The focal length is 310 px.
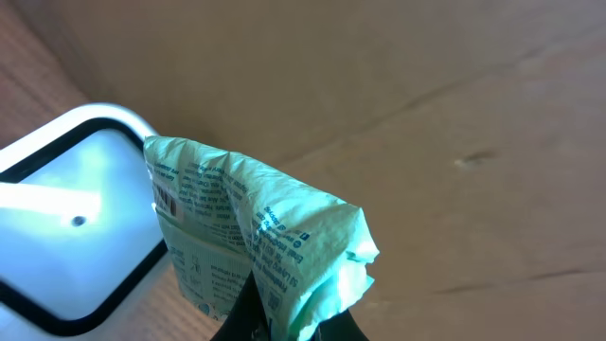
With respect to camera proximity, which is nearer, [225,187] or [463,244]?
[225,187]

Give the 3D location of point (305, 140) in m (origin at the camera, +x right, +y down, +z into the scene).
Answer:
(0.003, -0.019, 0.209)

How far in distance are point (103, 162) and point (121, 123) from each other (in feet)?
0.069

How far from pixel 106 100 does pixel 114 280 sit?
165 mm

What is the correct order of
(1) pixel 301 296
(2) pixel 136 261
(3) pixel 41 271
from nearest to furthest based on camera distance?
(1) pixel 301 296, (3) pixel 41 271, (2) pixel 136 261

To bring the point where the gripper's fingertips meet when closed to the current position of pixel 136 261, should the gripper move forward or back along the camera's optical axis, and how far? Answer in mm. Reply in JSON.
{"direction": "forward", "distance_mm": 53}

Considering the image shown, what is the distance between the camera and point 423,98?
0.170m

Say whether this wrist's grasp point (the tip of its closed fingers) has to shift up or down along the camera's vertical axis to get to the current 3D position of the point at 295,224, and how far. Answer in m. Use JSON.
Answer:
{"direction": "up", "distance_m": 0.021}

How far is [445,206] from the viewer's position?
0.194 meters

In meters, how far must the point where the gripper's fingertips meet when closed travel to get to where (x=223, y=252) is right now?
0.027

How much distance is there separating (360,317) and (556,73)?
0.748 ft

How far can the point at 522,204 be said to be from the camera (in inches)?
6.98

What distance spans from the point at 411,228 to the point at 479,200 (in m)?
0.047

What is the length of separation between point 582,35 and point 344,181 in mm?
140

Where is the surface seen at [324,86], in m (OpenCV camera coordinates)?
(0.015, -0.050, 0.187)

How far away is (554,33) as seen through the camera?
5.43 inches

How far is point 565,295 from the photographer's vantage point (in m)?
0.194

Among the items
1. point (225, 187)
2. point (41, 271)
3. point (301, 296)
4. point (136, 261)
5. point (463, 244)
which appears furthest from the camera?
point (463, 244)

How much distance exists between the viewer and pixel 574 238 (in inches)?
6.92

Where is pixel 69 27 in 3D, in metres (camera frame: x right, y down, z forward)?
(-0.178, -0.109, 0.234)

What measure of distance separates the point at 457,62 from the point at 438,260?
0.134 metres

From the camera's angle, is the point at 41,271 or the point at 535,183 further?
the point at 535,183

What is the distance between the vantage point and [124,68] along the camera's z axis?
234 millimetres

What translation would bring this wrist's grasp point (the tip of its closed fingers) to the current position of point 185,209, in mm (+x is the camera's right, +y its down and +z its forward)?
(-41, -20, 15)

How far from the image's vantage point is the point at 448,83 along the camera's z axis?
0.162m

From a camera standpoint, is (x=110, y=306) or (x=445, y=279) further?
(x=445, y=279)

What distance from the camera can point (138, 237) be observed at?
15.0 centimetres
